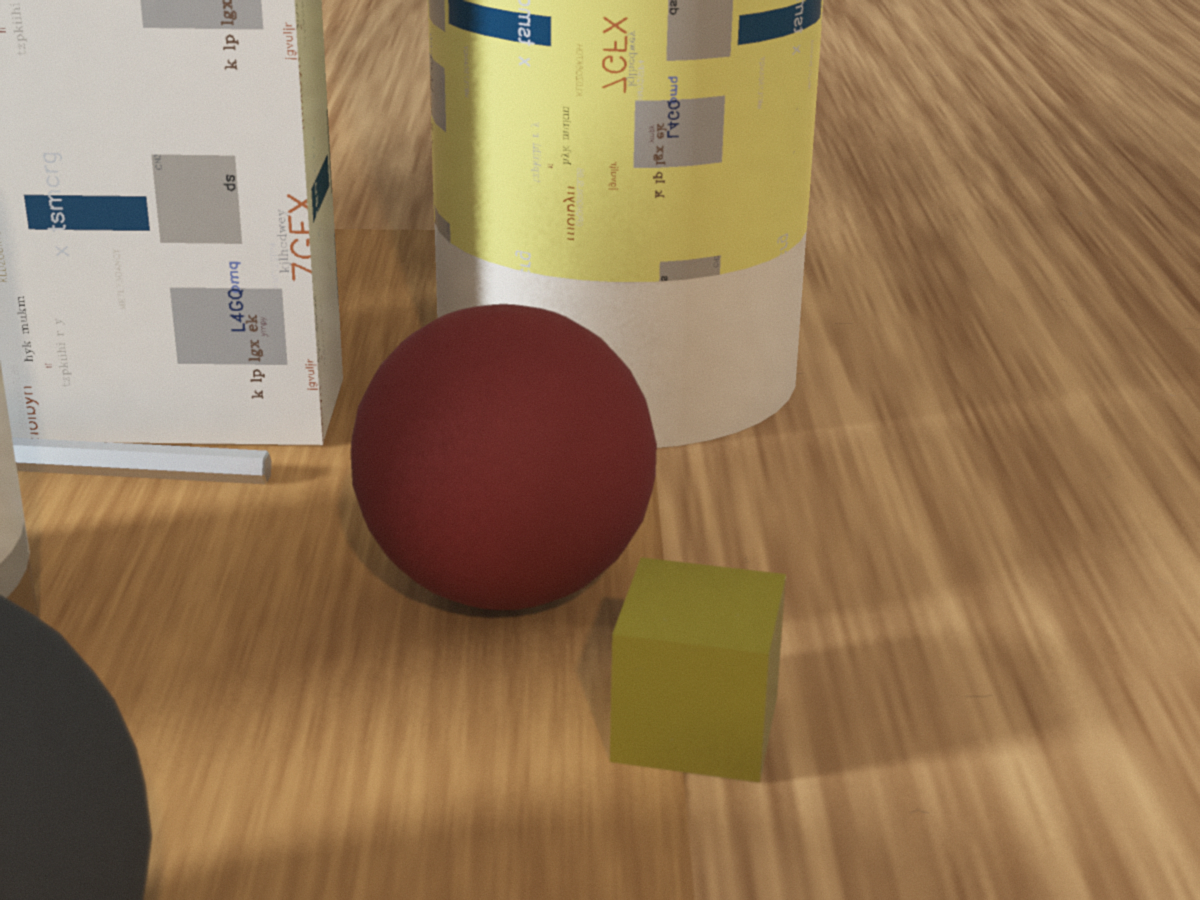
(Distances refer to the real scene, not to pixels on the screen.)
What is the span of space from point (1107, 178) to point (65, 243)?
0.352 metres

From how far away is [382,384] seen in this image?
12.21 inches

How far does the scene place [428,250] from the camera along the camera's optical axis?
0.504 meters

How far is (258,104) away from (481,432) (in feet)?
0.334

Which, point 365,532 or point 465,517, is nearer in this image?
point 465,517

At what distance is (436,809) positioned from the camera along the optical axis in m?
0.276

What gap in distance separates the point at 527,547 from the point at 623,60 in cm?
11.0

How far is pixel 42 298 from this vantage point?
0.373 m

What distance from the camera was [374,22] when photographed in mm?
759

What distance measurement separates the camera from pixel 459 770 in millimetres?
285

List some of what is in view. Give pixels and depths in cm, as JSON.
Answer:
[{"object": "block", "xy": [696, 669], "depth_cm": 27.6}]

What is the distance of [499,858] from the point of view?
0.266m

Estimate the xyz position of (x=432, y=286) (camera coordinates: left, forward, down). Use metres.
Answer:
(0.046, 0.479, -0.045)

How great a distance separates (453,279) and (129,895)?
211 millimetres

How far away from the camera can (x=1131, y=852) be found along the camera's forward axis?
10.62 inches

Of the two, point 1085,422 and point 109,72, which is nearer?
point 109,72

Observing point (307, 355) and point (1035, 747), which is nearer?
point (1035, 747)

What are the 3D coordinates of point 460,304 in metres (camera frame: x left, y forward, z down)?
(0.032, 0.397, -0.033)
